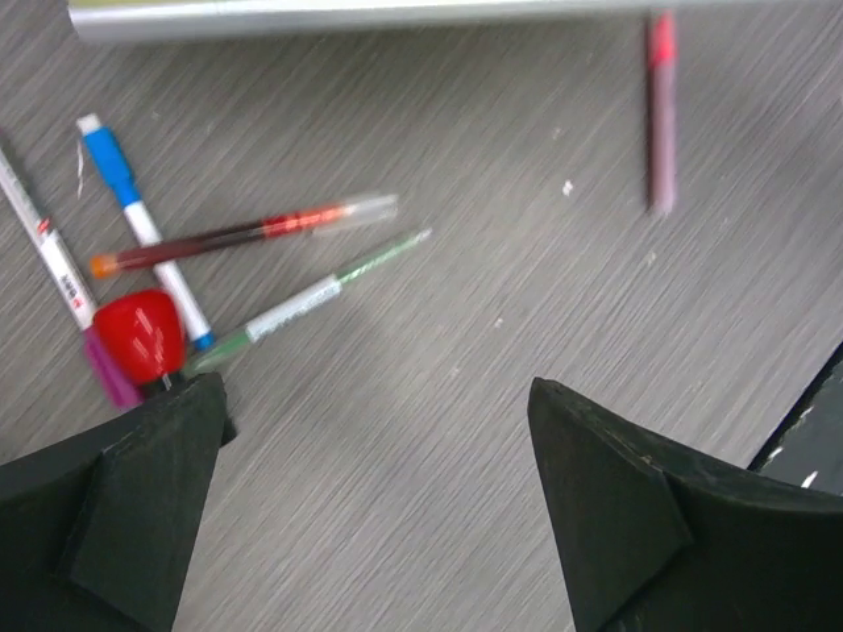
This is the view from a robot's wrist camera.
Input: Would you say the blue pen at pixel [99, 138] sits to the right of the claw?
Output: No.
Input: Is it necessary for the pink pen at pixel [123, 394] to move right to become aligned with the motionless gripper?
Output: Yes.
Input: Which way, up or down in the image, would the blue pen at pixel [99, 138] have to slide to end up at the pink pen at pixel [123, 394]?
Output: Down.
